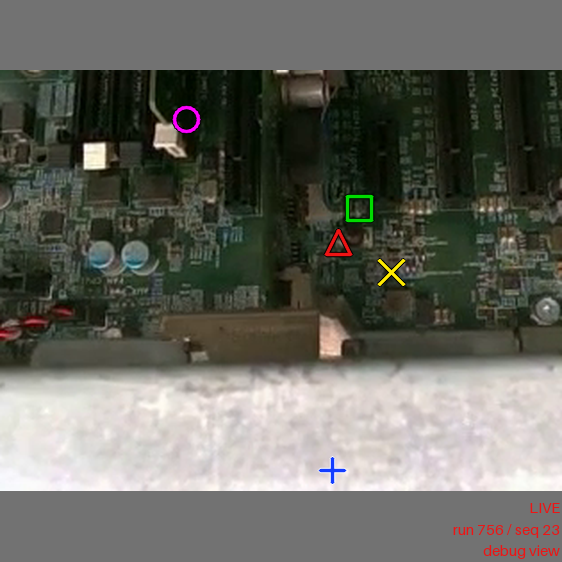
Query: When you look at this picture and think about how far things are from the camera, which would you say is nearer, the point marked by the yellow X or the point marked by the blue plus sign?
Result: the point marked by the blue plus sign
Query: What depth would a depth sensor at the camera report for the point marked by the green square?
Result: 20.1 centimeters
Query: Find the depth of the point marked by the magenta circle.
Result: 20.3 centimeters
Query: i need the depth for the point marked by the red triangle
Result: 20.1 centimeters
